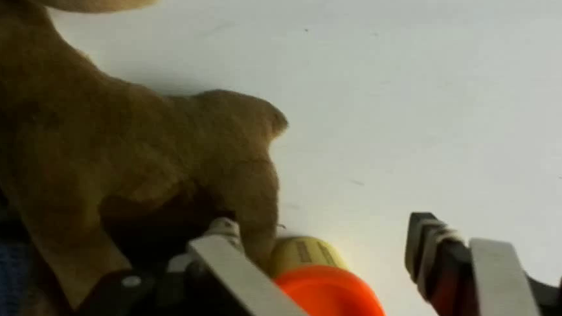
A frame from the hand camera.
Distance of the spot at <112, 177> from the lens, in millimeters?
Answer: About 160 mm
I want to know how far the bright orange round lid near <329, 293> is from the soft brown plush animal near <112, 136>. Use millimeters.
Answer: About 100 mm
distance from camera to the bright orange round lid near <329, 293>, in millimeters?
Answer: About 183 mm
